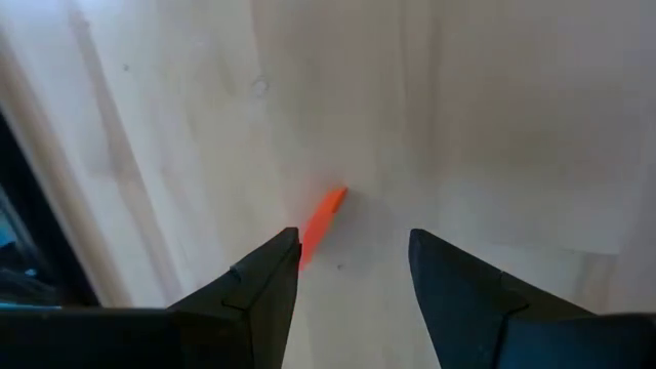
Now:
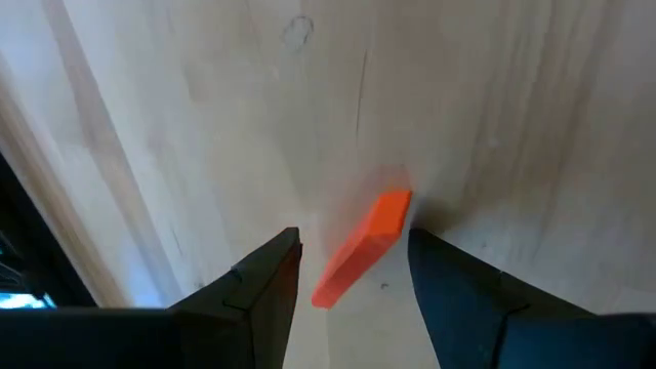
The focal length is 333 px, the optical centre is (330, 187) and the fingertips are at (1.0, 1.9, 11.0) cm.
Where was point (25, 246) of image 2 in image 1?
[53, 263]
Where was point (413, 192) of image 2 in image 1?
[347, 188]
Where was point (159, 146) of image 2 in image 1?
[169, 171]
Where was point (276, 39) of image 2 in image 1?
[246, 91]
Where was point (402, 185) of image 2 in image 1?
[340, 183]
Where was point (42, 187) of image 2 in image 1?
[73, 215]
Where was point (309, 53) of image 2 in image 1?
[267, 99]
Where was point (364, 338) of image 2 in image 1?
[331, 318]
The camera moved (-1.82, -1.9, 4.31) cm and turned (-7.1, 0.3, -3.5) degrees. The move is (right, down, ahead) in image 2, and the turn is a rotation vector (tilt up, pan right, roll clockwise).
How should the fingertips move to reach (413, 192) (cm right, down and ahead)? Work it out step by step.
Same point in image 1: (347, 188)
Lens distortion: small
Without the rotation = (347, 188) rotated by (7.1, -0.3, 3.5) degrees = (347, 148)
Shift in x = 347 - 413 = -66 px
Pixels from centre = 347 - 330 = 17 px
Depth = (focal length * move right - pixels from centre * move ahead) / shift = (333 * (-1.82) - 17 * 4.31) / (-66) = (-606.06 - 73.27) / (-66) = -679.33 / (-66) = 10.3 cm
Right of the camera = (x - centre x) * depth / focal length = (413 - 330) * 10.3 / 333 = 2.6 cm
Down from the camera = (y - centre y) * depth / focal length = (192 - 187) * 10.3 / 333 = 0.2 cm
From the fingertips = (right, down, depth) - fingertips = (2.6, 0.2, 10.3) - (1.0, 1.9, 11.0) = (1.6, -1.7, -0.7) cm
Between the fingers? no
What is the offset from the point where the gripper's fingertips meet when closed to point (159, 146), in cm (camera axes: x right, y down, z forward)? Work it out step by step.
Same point in image 1: (169, 171)
Lens distortion: small
Without the rotation = (169, 171) rotated by (7.1, -0.3, 3.5) degrees = (167, 119)
Shift in y = 119 - 146 = -27 px
Pixels from centre = 119 - 187 = -68 px
Depth = (focal length * move down - pixels from centre * move ahead) / shift = (333 * (-1.9) - (-68) * 4.31) / (-27) = (-632.7 - (-293.08)) / (-27) = -339.62 / (-27) = 12.6 cm
Right of the camera = (x - centre x) * depth / focal length = (159 - 330) * 12.6 / 333 = -6.5 cm
Down from the camera = (y - centre y) * depth / focal length = (146 - 187) * 12.6 / 333 = -1.6 cm
From the fingertips = (right, down, depth) - fingertips = (-6.5, -1.6, 12.6) - (1.0, 1.9, 11.0) = (-7.5, -3.5, 1.6) cm
Between the fingers? no
